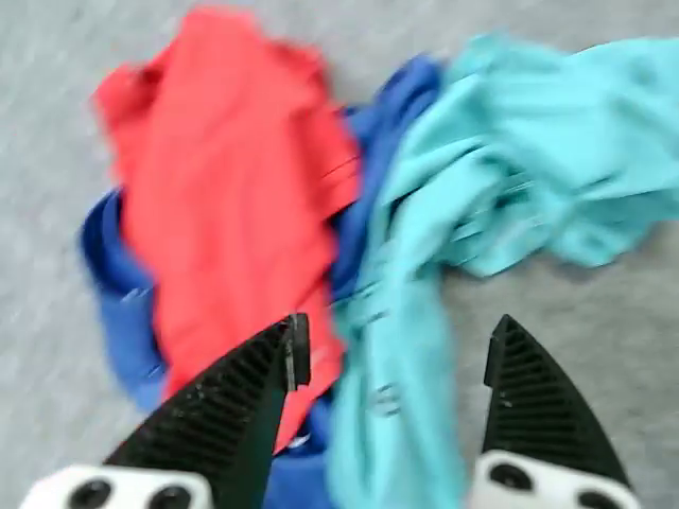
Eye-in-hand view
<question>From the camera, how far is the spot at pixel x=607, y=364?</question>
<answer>Somewhere near 24.6 cm.</answer>
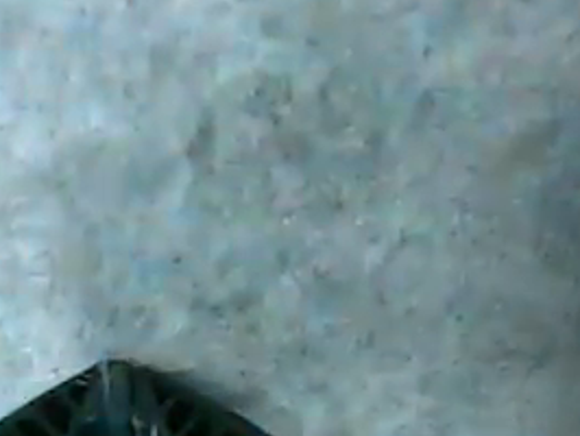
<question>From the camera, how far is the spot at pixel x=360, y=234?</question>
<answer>Somewhere near 13.1 cm.</answer>
